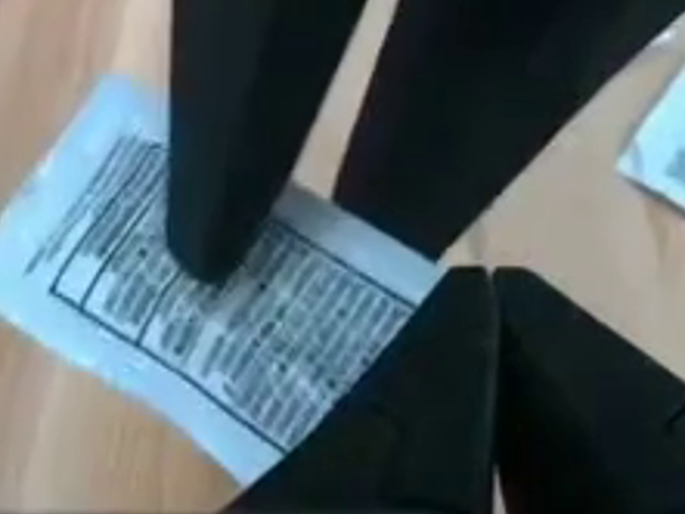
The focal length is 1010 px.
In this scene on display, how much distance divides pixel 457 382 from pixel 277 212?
0.144 feet

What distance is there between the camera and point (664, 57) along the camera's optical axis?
267mm

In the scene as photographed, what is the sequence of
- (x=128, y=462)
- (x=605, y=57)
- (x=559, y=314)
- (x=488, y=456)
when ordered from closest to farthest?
(x=488, y=456) < (x=559, y=314) < (x=605, y=57) < (x=128, y=462)

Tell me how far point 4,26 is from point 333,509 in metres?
0.227

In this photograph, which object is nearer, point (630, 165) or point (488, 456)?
point (488, 456)

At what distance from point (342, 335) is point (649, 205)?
14.9 cm

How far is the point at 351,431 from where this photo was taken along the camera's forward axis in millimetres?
70

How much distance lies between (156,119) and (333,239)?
0.025 metres

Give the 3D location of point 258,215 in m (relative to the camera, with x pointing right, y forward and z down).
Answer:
(-0.009, 0.112, -0.005)

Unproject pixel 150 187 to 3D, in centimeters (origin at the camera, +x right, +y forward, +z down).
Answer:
(-2.2, 11.8, -0.8)

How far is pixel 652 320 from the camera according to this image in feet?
0.736

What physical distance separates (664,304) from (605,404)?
162 millimetres

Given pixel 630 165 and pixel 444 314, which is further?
pixel 630 165

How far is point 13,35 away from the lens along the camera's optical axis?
256 millimetres

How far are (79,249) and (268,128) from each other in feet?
0.094

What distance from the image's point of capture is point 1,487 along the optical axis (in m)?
0.197

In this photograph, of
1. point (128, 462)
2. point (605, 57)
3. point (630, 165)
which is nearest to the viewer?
point (605, 57)

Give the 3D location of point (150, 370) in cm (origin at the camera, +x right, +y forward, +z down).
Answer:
(-2.1, 11.7, 1.2)

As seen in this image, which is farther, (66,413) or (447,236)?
(66,413)

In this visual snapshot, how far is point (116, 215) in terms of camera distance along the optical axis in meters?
0.119

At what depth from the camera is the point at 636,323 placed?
0.733ft

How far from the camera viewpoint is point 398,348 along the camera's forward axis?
0.278 ft

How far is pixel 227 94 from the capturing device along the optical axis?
0.344ft
